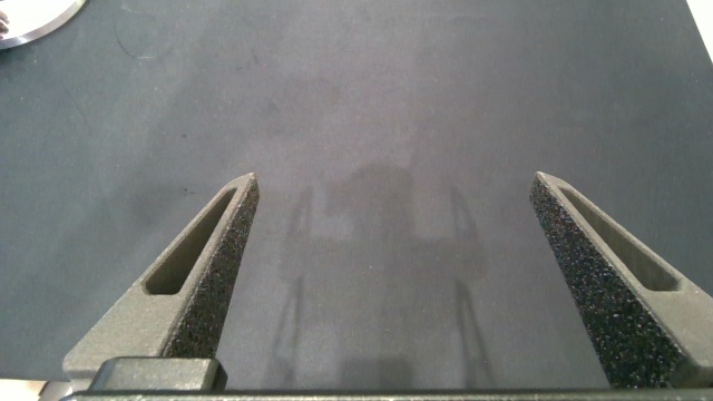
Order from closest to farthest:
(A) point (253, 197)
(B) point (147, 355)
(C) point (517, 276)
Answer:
(B) point (147, 355), (A) point (253, 197), (C) point (517, 276)

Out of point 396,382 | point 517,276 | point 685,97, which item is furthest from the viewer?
point 685,97

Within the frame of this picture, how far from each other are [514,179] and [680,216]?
11.4 centimetres

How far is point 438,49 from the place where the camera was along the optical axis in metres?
0.295

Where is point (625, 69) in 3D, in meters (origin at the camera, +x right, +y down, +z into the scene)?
(0.215, -0.107, 0.292)

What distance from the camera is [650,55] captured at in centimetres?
29.8

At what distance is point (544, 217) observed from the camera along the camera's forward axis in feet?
0.382

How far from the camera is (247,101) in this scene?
0.271m

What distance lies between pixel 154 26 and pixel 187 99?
0.279ft

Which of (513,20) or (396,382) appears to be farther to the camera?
(513,20)

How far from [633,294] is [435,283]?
0.499 feet

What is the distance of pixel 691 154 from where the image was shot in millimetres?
263

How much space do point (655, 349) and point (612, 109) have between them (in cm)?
26.6

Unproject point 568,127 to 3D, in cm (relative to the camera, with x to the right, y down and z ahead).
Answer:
(15.5, -5.5, 26.9)

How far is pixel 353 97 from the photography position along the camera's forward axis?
0.275m

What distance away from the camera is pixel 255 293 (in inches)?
8.65

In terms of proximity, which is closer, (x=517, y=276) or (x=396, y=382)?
(x=396, y=382)

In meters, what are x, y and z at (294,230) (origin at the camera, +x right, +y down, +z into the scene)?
(-0.043, 0.019, 0.235)

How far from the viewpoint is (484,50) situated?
0.295 meters

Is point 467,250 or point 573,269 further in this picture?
point 467,250

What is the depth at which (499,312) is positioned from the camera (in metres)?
0.219

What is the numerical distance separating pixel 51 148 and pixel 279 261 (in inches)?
7.26
